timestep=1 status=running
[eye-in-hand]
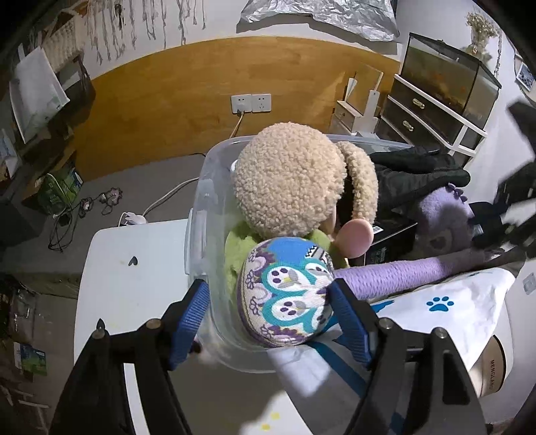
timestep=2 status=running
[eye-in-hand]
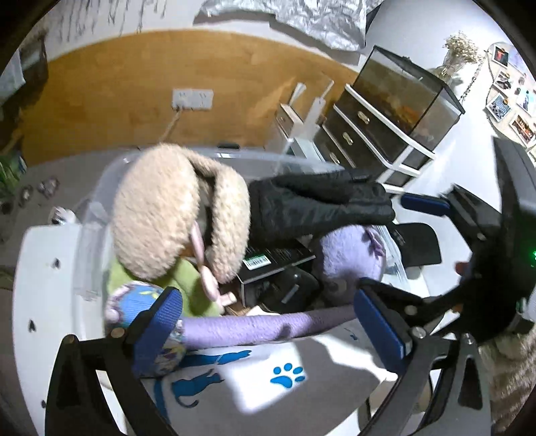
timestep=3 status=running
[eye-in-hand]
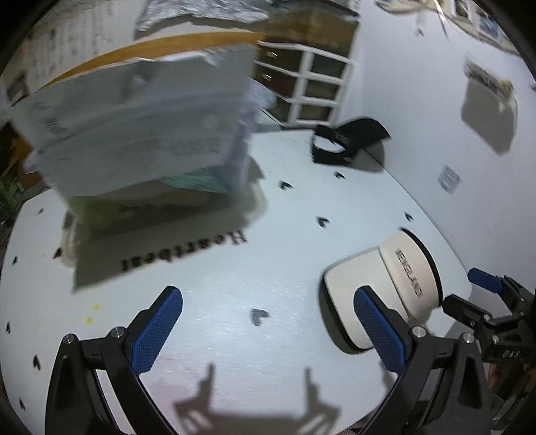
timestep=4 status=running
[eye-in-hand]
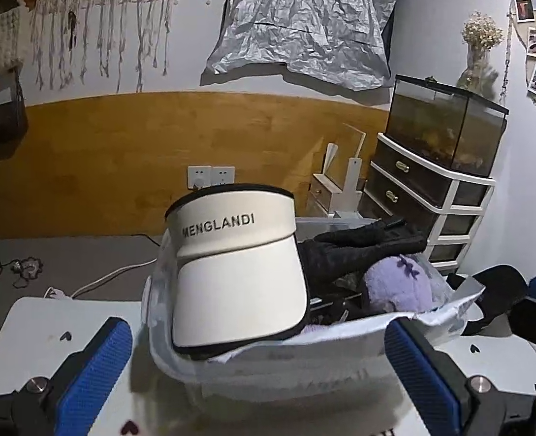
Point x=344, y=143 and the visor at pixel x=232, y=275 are 34.3 inches apart.
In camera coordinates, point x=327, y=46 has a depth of 37.6 inches.
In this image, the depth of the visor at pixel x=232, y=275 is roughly 10.9 inches.
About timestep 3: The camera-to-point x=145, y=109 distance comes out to 6.4 inches.
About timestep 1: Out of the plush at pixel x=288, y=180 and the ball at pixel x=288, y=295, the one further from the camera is the plush.
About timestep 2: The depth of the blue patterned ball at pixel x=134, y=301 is 4.6 inches.
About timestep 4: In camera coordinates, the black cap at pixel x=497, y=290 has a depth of 22.5 inches.
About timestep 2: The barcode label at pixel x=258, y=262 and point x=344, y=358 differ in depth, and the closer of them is point x=344, y=358.
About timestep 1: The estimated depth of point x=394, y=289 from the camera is 5.4 inches.
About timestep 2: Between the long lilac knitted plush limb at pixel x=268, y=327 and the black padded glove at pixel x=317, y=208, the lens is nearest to the long lilac knitted plush limb.
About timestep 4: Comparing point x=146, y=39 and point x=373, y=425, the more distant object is point x=146, y=39.
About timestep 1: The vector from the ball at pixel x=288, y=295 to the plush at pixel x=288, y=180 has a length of 3.4 inches.
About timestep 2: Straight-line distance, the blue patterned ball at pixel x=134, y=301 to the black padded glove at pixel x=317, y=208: 8.5 inches.
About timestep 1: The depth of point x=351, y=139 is 10.6 inches.
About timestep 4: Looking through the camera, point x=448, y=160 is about 24.6 inches away.
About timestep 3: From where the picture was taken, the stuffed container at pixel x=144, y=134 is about 7.5 inches away.
